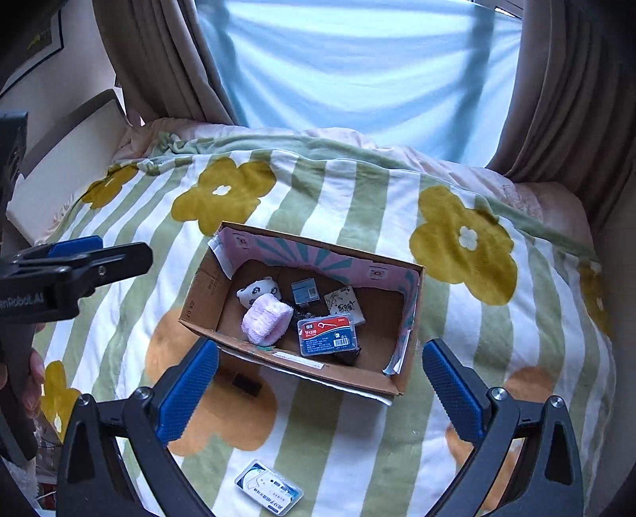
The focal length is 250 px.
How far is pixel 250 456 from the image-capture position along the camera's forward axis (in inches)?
10.81

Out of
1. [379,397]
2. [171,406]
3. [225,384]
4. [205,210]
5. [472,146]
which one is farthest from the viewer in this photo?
[472,146]

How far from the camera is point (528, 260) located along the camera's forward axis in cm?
39.8

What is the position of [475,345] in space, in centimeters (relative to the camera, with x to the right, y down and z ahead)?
(26.1, 13.3, 33.8)

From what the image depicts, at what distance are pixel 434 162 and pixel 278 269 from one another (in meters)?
0.520

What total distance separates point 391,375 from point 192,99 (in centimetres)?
108.9

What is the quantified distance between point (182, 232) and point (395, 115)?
2.612 feet

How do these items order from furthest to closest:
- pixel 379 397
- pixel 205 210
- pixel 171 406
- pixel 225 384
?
pixel 205 210
pixel 225 384
pixel 379 397
pixel 171 406

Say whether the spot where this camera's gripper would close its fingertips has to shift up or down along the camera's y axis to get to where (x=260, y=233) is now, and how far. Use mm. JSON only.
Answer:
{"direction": "up", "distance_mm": 90}

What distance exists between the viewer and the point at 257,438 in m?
0.294

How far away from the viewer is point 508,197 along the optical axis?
0.514m

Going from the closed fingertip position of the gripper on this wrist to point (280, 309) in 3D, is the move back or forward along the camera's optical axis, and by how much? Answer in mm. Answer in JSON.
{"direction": "forward", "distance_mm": 227}

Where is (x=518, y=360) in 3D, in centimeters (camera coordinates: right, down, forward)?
(35.6, 16.9, 30.5)

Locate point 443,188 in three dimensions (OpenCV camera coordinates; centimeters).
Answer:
(28.6, -18.8, 50.2)

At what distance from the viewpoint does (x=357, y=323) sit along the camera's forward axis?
14.70 inches

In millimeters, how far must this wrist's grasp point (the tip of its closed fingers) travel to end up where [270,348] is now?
244

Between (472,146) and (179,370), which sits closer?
(179,370)

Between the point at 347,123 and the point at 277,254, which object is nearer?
the point at 277,254

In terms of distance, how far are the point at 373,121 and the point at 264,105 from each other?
0.456 meters

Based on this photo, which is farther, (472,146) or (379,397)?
(472,146)

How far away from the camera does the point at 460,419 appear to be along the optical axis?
68mm

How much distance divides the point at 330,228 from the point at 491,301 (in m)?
0.342

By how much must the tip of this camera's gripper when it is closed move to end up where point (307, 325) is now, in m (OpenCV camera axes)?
(-0.024, 0.049, 0.218)

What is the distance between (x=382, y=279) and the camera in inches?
14.68

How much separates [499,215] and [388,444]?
56.2 cm

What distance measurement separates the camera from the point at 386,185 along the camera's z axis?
506mm

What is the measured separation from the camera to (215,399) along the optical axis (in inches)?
12.84
